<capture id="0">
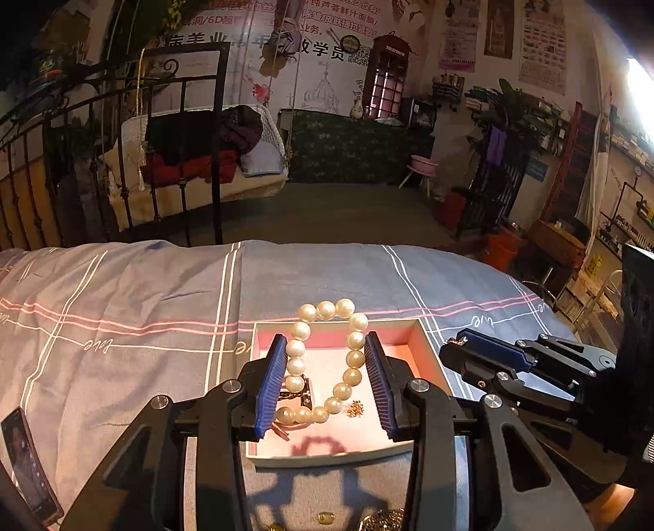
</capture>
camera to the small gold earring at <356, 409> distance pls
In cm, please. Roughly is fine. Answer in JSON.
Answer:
{"answer_cm": 24}
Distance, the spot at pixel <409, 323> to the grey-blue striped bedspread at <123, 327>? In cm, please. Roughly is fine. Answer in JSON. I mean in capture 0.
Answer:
{"answer_cm": 40}
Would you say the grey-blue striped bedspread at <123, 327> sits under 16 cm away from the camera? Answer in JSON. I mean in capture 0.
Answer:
{"answer": false}
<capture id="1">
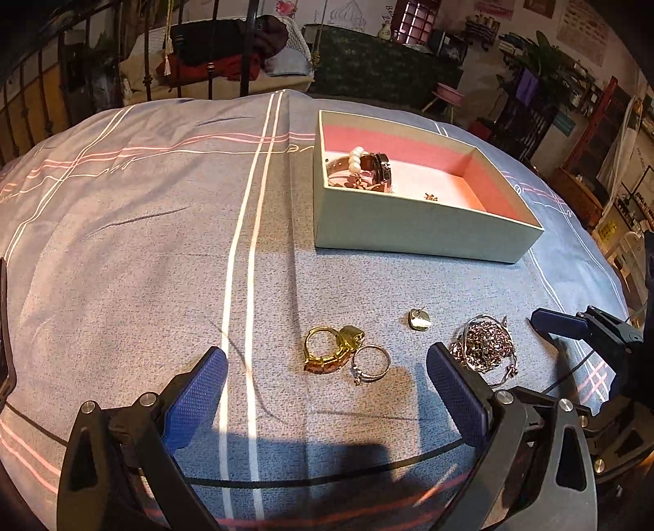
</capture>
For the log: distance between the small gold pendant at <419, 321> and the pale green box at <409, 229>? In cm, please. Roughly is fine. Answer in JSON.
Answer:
{"answer_cm": 6}
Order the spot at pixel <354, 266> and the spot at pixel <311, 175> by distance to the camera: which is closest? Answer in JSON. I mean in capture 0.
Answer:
{"answer": "spot at pixel <354, 266>"}
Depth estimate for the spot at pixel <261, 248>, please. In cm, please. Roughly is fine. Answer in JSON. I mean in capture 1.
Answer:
{"answer_cm": 17}
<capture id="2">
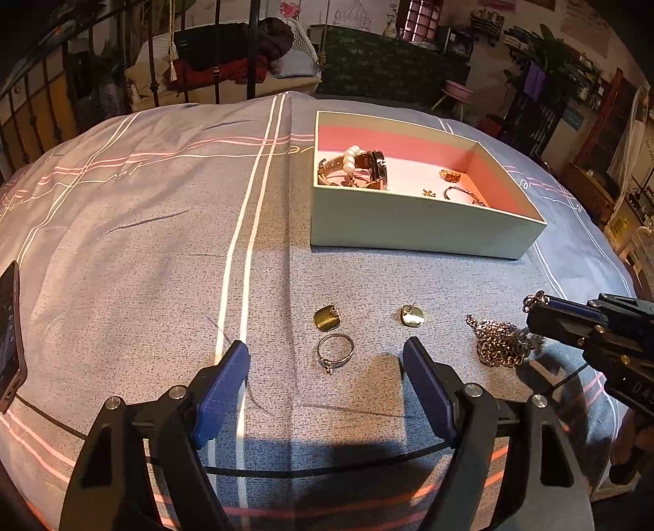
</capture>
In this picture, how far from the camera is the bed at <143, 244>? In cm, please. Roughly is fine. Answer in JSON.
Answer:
{"answer_cm": 16}
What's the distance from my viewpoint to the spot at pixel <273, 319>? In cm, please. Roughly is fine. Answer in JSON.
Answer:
{"answer_cm": 14}
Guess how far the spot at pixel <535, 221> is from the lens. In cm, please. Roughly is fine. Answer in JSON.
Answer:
{"answer_cm": 15}
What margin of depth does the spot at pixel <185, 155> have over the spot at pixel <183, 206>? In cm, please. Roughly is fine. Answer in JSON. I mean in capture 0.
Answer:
{"answer_cm": 38}
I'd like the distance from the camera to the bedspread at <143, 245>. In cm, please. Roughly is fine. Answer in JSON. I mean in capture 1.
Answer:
{"answer_cm": 14}
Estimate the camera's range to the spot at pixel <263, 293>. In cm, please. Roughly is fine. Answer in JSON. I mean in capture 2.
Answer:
{"answer_cm": 15}
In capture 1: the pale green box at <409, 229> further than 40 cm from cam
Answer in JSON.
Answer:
{"answer": false}
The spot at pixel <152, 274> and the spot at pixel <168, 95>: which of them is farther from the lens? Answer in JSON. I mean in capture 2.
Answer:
{"answer": "spot at pixel <168, 95>"}
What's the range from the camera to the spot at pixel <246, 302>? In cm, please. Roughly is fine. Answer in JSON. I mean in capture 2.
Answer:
{"answer_cm": 14}
